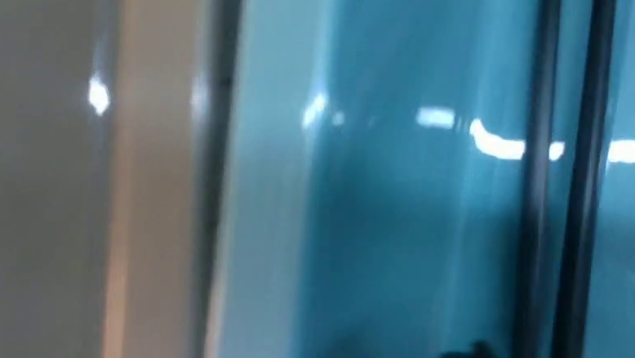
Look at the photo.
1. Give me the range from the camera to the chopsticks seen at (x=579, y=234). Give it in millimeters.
162 mm
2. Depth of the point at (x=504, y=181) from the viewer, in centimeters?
16.7 cm
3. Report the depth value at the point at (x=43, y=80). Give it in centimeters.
20.8 cm
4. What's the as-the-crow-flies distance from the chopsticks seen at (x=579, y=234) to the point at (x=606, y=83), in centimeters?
3.4 cm
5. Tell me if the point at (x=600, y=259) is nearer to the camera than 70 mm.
no
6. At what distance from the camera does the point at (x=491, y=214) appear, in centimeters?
16.7 cm
